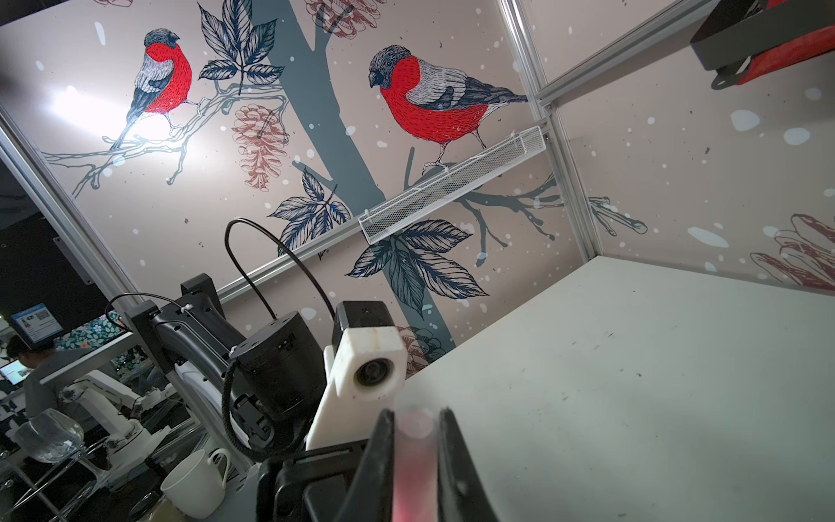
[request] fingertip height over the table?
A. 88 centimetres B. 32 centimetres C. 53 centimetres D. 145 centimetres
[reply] B
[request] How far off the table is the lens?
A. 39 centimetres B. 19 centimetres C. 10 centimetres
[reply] A
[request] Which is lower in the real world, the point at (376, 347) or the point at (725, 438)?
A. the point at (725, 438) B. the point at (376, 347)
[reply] A
